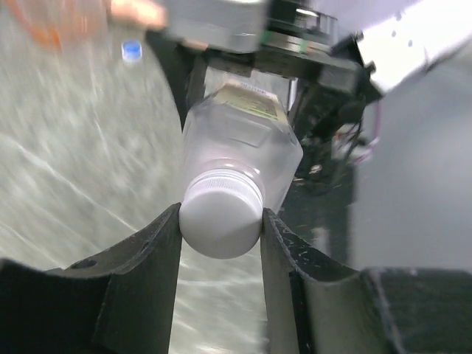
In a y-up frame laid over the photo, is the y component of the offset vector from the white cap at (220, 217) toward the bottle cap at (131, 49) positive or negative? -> positive
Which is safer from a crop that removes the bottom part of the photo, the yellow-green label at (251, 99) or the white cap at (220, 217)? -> the yellow-green label
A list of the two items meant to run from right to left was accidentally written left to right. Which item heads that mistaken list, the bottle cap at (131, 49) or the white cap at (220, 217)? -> the bottle cap
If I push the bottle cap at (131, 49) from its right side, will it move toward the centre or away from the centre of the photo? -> away from the centre
